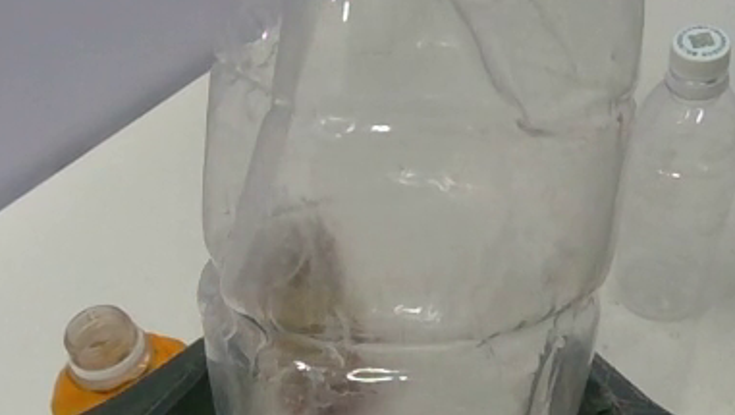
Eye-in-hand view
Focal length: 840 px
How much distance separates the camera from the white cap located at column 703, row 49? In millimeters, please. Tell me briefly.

Measured from the camera, the white cap located at column 703, row 49 is 410 millimeters away.

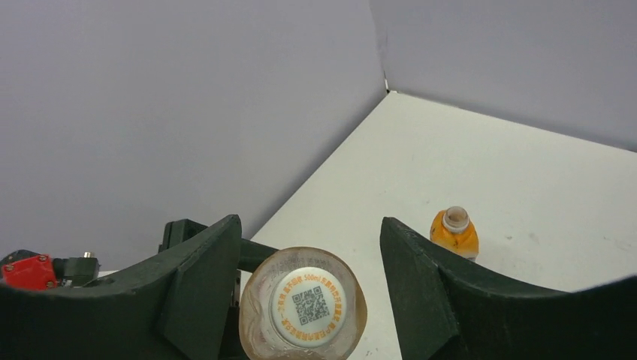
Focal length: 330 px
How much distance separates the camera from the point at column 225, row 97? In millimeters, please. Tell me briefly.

Measured from the camera, the point at column 225, row 97 is 590 millimeters away.

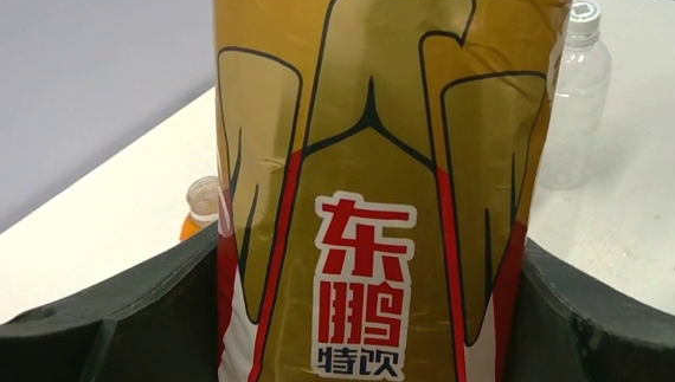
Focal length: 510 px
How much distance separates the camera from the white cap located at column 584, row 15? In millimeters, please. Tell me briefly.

Measured from the camera, the white cap located at column 584, row 15 is 377 millimeters away.

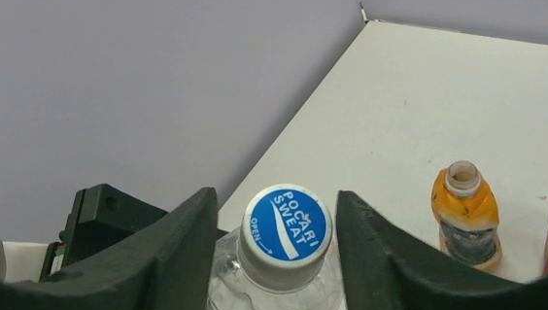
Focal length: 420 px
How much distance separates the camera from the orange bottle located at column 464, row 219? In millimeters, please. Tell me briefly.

Measured from the camera, the orange bottle located at column 464, row 219 is 398 millimeters away.

